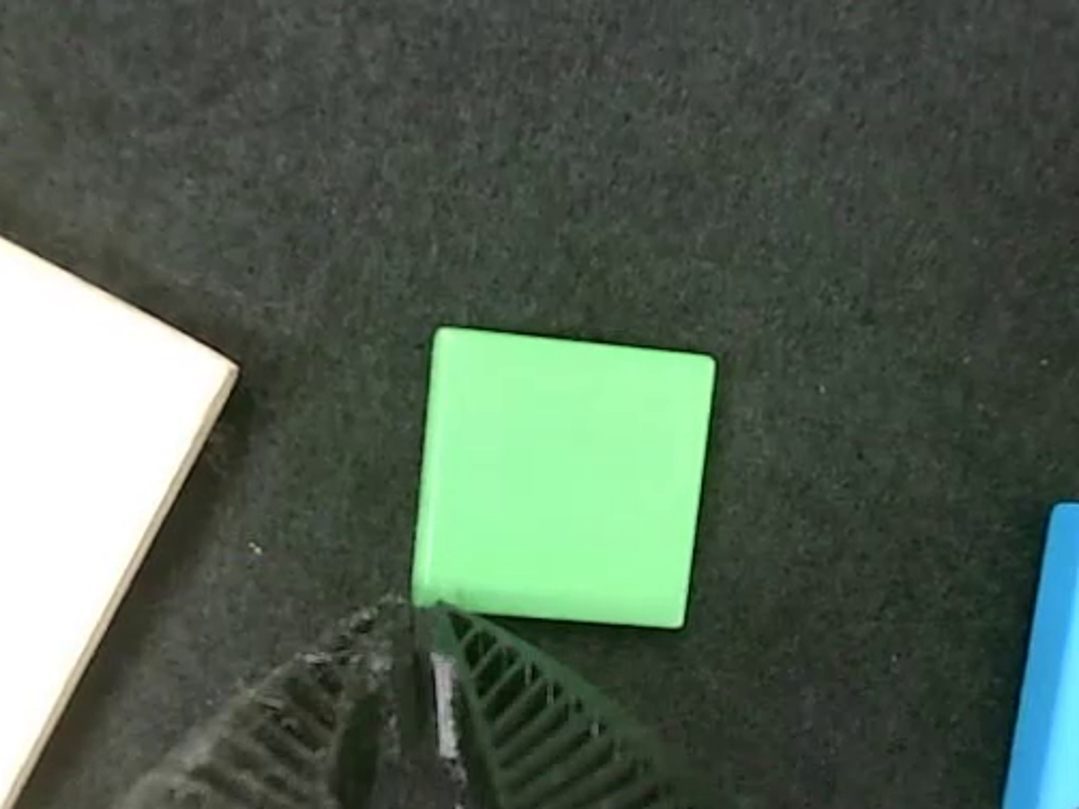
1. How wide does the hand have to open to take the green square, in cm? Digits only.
3.7
